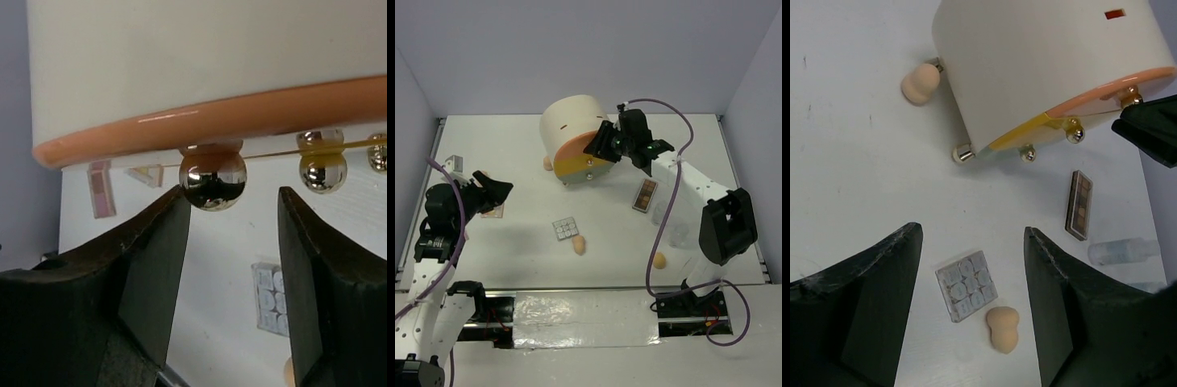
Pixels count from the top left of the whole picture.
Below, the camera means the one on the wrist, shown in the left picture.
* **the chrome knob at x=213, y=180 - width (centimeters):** 2.0
